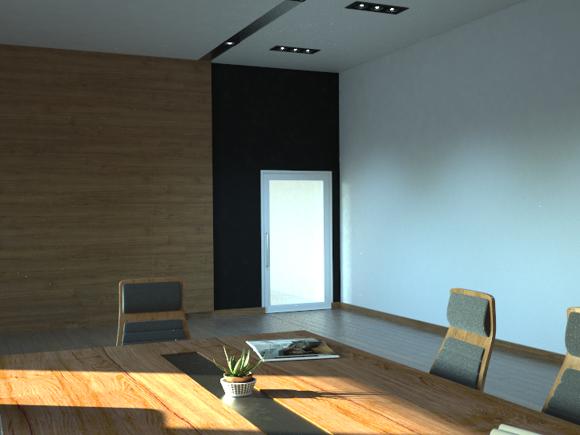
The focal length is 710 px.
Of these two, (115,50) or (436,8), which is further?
(115,50)

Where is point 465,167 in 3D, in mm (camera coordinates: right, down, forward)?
(2069, -584, 8361)

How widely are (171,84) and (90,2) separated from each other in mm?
2716

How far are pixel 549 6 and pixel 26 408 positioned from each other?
6.39 metres

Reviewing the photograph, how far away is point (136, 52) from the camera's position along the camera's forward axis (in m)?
9.65

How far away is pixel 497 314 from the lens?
7.88 m

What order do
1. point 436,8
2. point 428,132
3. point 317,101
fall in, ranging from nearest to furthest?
1. point 436,8
2. point 428,132
3. point 317,101

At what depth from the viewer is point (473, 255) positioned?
27.1 feet

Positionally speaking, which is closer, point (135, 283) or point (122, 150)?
point (135, 283)

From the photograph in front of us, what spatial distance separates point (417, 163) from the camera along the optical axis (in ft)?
30.4

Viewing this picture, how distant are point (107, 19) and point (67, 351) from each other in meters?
5.23

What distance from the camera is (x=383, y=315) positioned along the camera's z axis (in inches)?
394

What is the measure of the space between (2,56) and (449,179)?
5859 mm

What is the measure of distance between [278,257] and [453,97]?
3.74 meters

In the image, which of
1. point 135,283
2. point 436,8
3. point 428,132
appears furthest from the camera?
point 428,132

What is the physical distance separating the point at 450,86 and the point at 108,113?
4.53m

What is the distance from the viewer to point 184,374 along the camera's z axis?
3208 mm

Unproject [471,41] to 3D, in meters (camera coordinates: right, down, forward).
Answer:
(2.10, -2.04, 8.24)

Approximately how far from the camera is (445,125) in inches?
343

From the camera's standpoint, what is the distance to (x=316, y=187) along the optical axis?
1108 centimetres

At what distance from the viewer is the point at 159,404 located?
2713 mm

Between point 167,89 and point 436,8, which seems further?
point 167,89

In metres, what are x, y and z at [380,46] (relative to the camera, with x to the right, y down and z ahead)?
(1.19, -2.27, 9.42)
